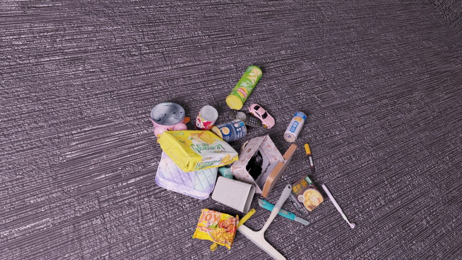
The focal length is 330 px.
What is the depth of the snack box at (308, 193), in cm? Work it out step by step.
Edges: (294, 182), (313, 209)
Actual span: about 12.1 cm
Span in the image = sqrt((313 - 294)^2 + (209 - 182)^2) = 33 px
Depth = focal length * actual span / span in the image = 330 * 12.1 / 33 = 121.0 cm
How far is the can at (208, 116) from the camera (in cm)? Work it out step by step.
Edges: (207, 105), (207, 130)
Actual span: about 8.9 cm
Span in the image = 130 - 105 = 25 px
Depth = focal length * actual span / span in the image = 330 * 8.9 / 25 = 117.5 cm
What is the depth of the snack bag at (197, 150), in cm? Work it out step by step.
Edges: (164, 152), (234, 148)
Actual span: about 22.5 cm
Span in the image = sqrt((234 - 164)^2 + (152 - 148)^2) = 70 px
Depth = focal length * actual span / span in the image = 330 * 22.5 / 70 = 106.1 cm
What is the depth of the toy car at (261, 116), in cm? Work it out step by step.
Edges: (251, 104), (272, 126)
Actual span: about 12.3 cm
Span in the image = sqrt((272 - 251)^2 + (126 - 104)^2) = 30 px
Depth = focal length * actual span / span in the image = 330 * 12.3 / 30 = 135.3 cm
